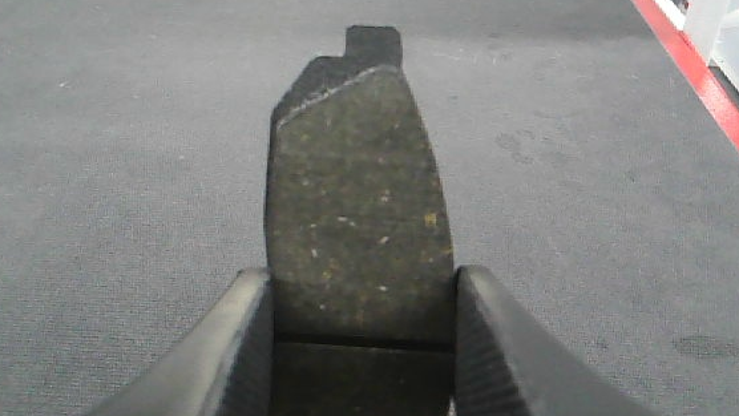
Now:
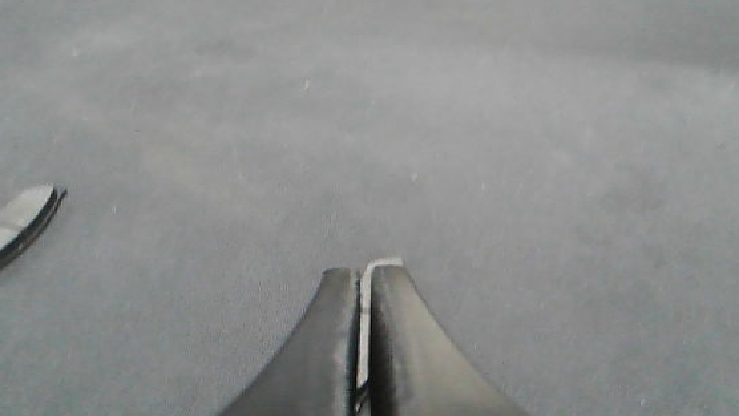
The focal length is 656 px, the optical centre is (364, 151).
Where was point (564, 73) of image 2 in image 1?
[321, 52]
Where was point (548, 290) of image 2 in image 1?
hidden
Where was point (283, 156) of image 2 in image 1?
[38, 155]
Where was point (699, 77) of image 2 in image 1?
[435, 45]
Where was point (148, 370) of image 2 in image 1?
out of view
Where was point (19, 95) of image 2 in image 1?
out of view
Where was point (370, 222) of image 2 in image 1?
[137, 204]
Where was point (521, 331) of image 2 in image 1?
hidden
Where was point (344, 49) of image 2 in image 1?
[103, 48]
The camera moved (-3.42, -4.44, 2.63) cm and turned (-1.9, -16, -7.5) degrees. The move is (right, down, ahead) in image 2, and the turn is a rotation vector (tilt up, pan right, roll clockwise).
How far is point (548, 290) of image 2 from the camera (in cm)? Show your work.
In image 1: hidden, so can't triangulate
Depth by eye ≈ 43.4 cm
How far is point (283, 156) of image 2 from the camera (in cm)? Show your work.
In image 1: (38, 155)
Lens distortion: small
Corrected for the turn = (38, 155) rotated by (1.9, 16, 7.5) degrees = (246, 106)
Parallax in y = 106 − 156 = -50 px
Pixels from centre = 106 − 151 = -45 px
Depth = (focal length × move down − pixels from centre × move ahead) ÷ parallax = (656 × (-4.44) − (-45) × 2.63) ÷ (-50) = (-2912.64 − (-118.35)) ÷ (-50) = -2794.29 ÷ (-50) = 55.9 cm
